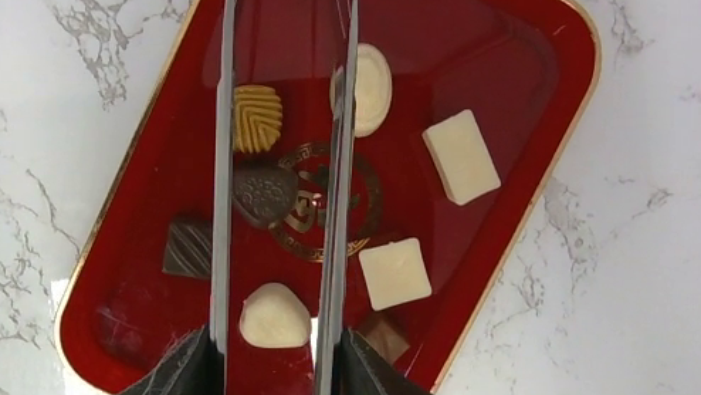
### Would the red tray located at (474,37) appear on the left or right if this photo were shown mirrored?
left

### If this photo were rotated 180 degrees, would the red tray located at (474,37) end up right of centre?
no

